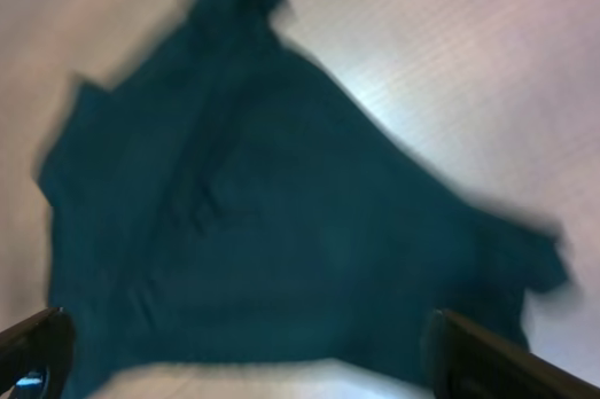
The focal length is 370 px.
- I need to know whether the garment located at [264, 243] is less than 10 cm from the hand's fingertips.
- no
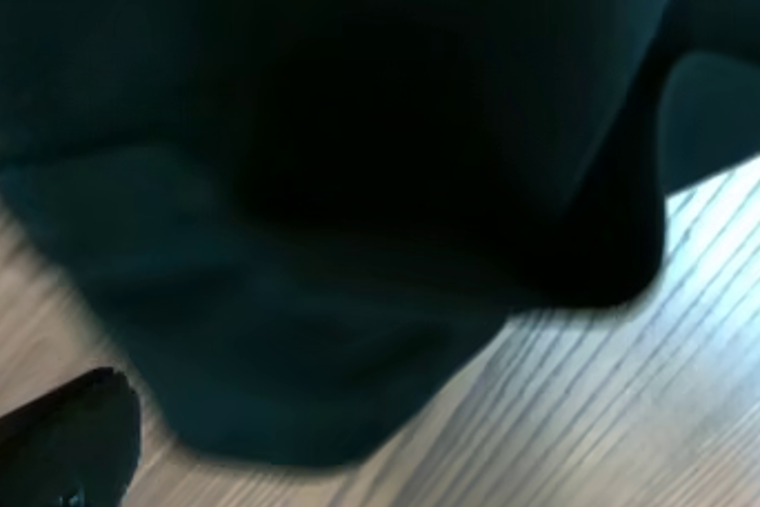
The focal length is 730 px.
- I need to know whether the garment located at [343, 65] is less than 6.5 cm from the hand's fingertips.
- no
